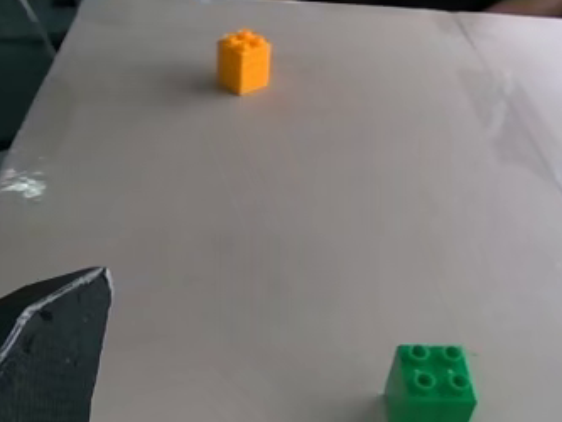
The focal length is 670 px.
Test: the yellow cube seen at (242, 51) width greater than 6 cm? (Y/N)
N
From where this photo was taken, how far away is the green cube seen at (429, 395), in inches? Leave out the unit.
11.1
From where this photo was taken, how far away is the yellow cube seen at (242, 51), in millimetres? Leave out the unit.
530
